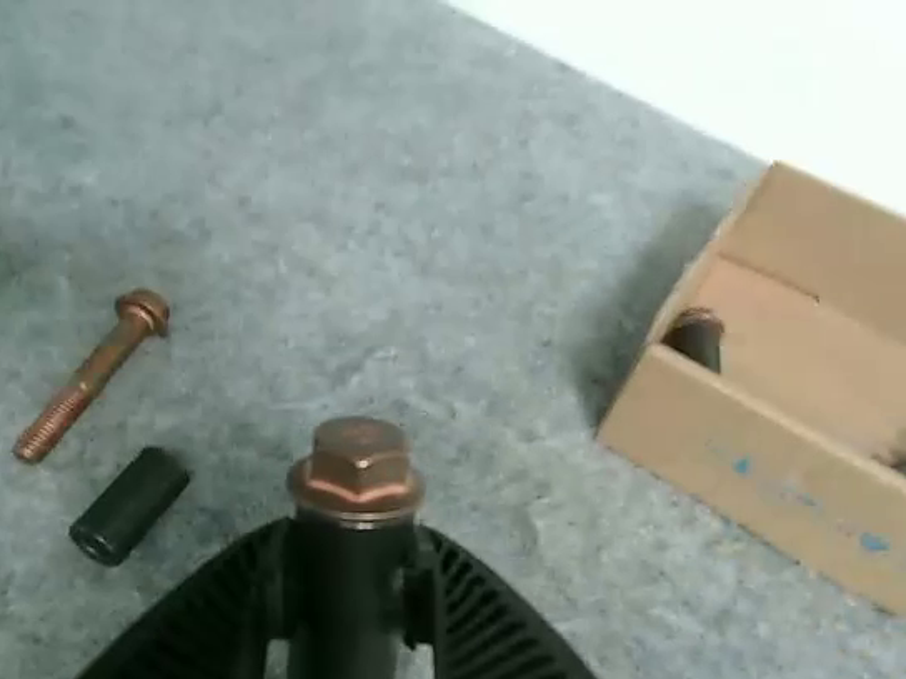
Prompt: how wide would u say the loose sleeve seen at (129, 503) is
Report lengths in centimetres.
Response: I'd say 1.8 cm.

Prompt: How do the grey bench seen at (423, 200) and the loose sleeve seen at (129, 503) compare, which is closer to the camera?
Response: The loose sleeve is closest.

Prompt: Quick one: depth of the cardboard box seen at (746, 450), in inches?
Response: About 9.4 in.

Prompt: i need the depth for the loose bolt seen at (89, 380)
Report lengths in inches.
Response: Somewhere near 9.9 in.

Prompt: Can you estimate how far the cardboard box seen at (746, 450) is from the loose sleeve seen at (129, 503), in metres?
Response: Close to 0.190 m.

